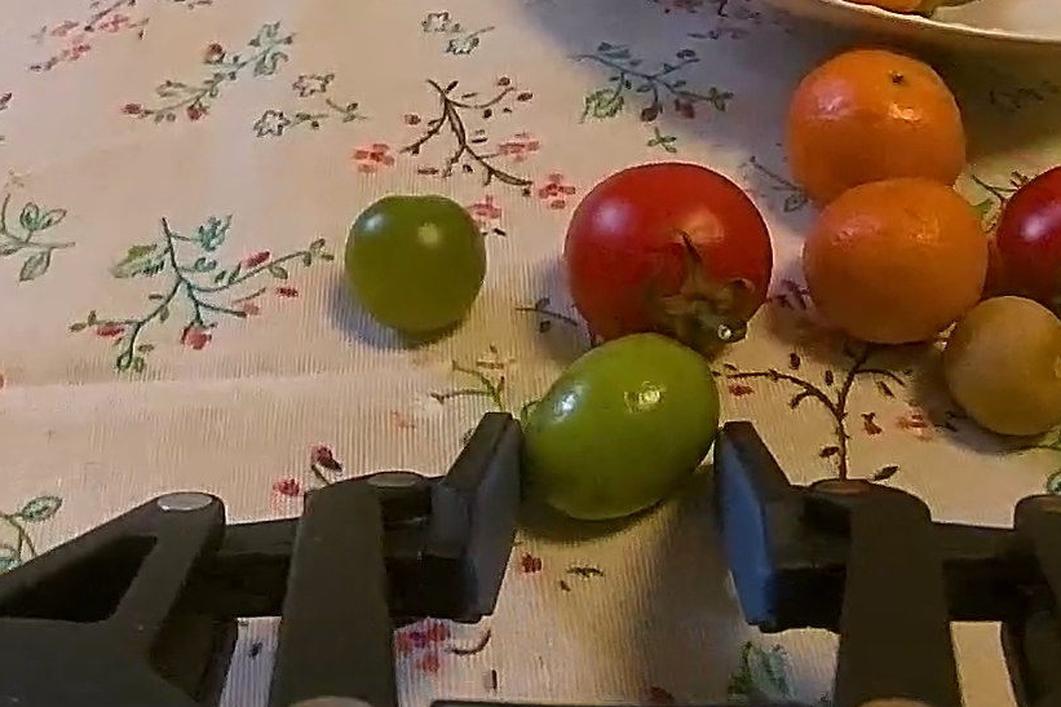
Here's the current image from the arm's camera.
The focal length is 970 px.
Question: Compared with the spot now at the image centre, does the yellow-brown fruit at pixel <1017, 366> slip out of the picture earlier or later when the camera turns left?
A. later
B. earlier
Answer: B

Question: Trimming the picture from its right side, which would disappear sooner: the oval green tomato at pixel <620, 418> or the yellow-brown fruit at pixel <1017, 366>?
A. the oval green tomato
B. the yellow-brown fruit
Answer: B

